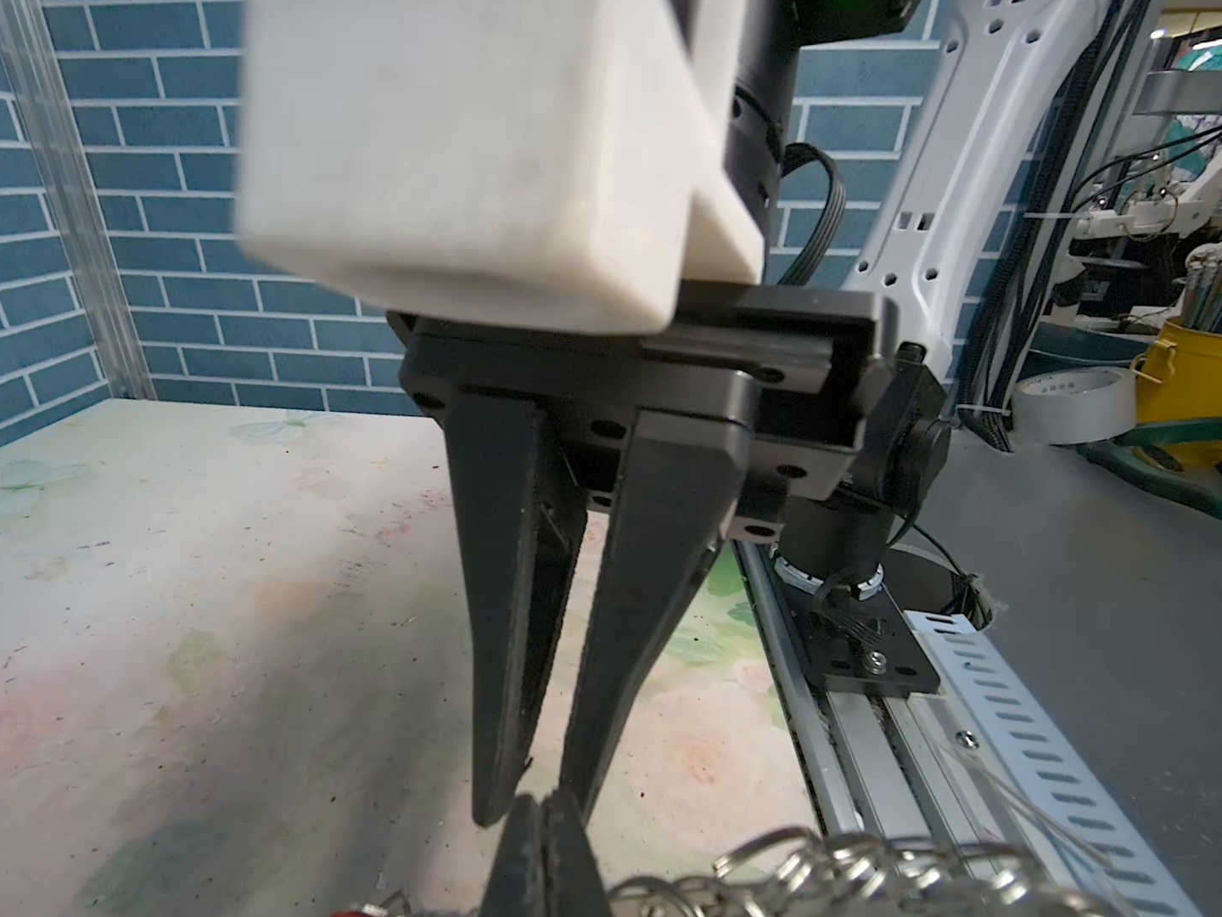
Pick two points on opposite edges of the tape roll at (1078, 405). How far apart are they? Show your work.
Physical size ≈ 7.4 cm
Edge pixels: (1072, 369), (1077, 443)
Apparent size = √((1077 − 1072)² + (443 − 369)²) = 74 px
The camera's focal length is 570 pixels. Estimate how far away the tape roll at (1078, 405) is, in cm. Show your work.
Distance = focal length × physical size / apparent size = 570 × 7.4 / 74 = 57.0 cm
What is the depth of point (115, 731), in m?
0.292
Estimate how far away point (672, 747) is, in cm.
28.8
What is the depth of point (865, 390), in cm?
9.4
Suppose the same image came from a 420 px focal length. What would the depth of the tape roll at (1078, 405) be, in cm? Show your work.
Distance = focal length × physical size / apparent size = 420 × 7.4 / 74 = 42.0 cm
